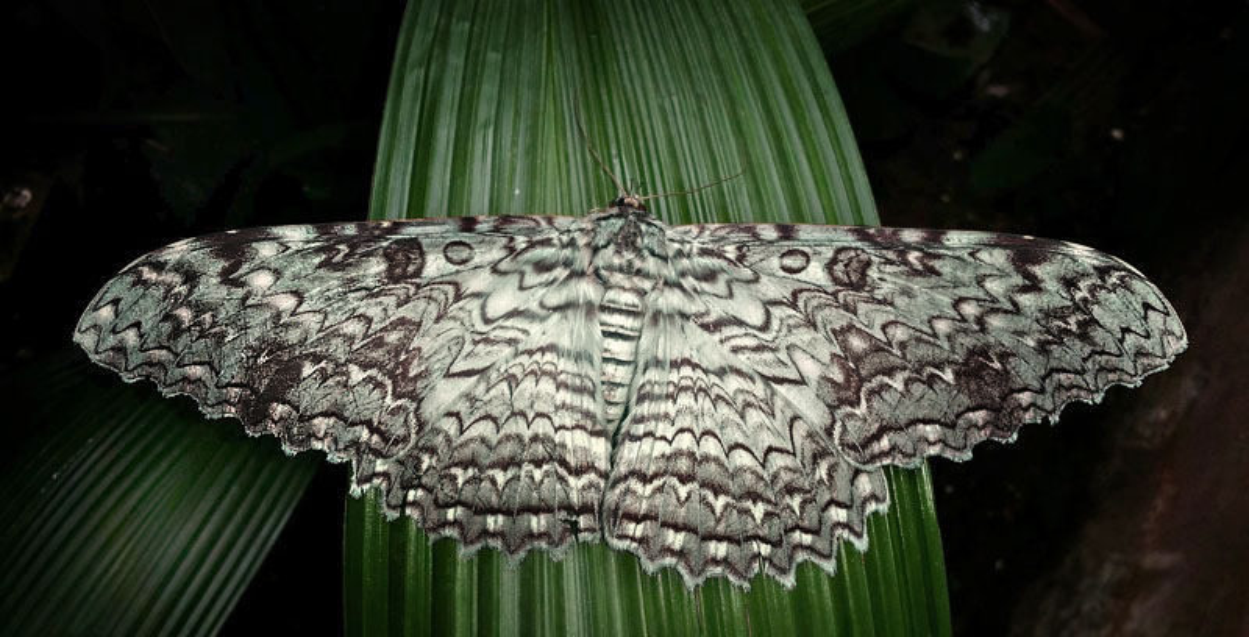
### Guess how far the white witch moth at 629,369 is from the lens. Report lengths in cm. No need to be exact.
19 cm.

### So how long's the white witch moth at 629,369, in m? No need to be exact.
0.23 m.

